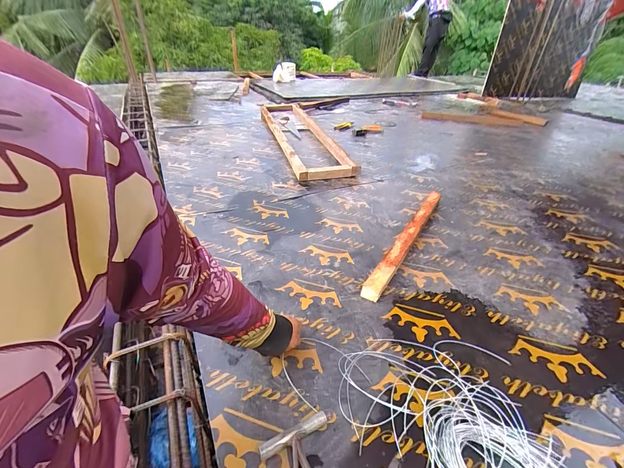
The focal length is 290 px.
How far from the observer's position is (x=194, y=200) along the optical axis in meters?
1.164

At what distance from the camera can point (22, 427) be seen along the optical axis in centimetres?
13.9

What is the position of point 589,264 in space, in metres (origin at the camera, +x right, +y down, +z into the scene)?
(0.841, 0.093, 0.886)

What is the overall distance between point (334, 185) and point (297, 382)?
0.896 meters

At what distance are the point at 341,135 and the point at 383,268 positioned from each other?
4.368 ft

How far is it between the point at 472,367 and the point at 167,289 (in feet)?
2.026

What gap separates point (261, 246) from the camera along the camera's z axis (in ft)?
3.019

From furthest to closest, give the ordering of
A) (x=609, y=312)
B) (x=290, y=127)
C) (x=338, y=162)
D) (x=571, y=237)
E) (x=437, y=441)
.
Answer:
(x=290, y=127) > (x=338, y=162) > (x=571, y=237) > (x=609, y=312) > (x=437, y=441)

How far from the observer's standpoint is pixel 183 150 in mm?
1627

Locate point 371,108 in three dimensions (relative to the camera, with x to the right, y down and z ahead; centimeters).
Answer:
(48.2, -101.9, 237.2)

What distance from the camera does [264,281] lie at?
790mm

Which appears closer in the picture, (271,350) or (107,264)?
(107,264)

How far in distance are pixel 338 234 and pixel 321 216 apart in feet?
0.397

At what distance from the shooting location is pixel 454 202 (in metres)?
1.184

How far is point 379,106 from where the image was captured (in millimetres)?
2437

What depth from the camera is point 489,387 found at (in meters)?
0.560

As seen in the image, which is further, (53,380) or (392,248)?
(392,248)

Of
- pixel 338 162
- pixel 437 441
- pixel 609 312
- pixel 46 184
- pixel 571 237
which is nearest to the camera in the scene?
pixel 46 184

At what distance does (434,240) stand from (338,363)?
1.861ft

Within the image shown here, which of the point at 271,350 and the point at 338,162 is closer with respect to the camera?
the point at 271,350

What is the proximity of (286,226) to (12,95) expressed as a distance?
0.922m

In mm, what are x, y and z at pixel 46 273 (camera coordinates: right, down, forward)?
(-108, 16, 119)

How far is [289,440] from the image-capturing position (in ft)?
1.524
